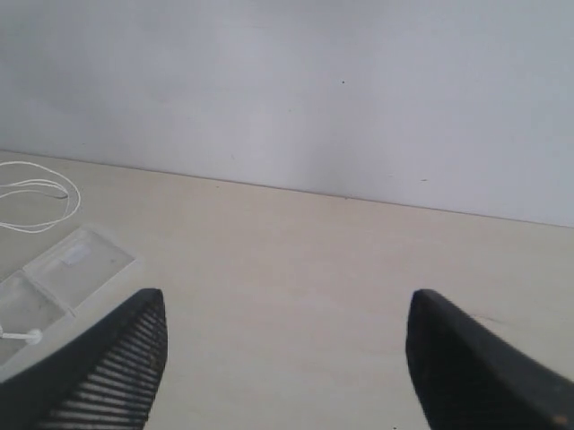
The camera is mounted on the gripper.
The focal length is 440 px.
The range from the camera to the spot at pixel (285,43) is 46 cm.
Of the spot at pixel (27,82) and the spot at pixel (556,44), the shallower in depth is the spot at pixel (556,44).
Of the spot at pixel (170,114) and the spot at pixel (462,87), the one nearer the lens is the spot at pixel (462,87).
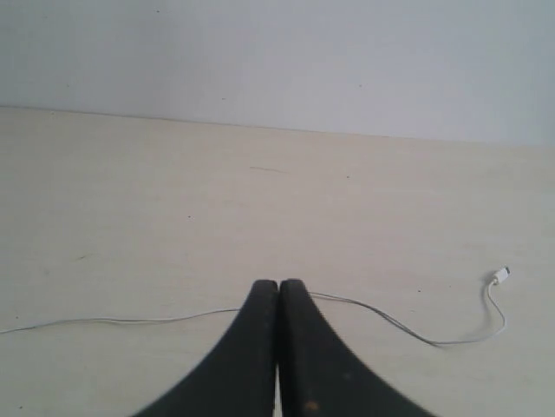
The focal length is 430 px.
The range from the camera to the spot at pixel (90,93) is 71 cm.
Of the spot at pixel (272,90) and the spot at pixel (370,201), the shallower in depth is the spot at pixel (370,201).
Of the spot at pixel (239,353) and the spot at pixel (264,135), the one nearer the lens is the spot at pixel (239,353).
